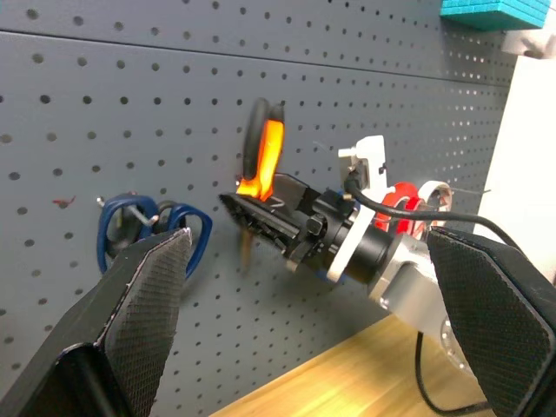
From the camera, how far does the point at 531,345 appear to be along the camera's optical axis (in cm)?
6.3

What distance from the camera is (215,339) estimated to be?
0.37 m

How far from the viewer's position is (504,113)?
0.65m

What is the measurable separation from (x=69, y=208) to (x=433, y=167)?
51.6cm

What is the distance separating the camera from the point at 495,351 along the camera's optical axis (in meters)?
0.07

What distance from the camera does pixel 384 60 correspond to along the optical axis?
16.02 inches

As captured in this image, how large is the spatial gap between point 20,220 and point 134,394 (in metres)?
0.22

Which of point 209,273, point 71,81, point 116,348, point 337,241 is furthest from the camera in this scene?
point 209,273

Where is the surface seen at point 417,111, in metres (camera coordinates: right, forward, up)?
(0.198, 0.480, 0.143)

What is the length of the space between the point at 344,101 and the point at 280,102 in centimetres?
9.4

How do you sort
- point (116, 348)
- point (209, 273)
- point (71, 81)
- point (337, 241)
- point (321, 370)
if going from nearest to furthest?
point (116, 348) < point (71, 81) < point (337, 241) < point (209, 273) < point (321, 370)

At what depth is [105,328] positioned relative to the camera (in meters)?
0.06

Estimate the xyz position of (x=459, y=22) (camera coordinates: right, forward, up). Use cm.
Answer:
(25.5, 47.3, 26.8)

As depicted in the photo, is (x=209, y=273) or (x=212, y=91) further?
(x=209, y=273)

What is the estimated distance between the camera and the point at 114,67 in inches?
9.31

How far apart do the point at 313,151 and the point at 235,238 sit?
0.439 ft

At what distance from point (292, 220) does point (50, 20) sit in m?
0.21

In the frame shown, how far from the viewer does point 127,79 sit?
24.3cm

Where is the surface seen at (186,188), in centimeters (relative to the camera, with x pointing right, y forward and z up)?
(-8.0, 29.8, 2.1)

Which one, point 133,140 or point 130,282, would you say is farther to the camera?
point 133,140

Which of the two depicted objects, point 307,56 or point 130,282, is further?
point 307,56

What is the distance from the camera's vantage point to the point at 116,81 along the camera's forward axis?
240 mm

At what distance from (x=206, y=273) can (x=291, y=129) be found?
6.64 inches
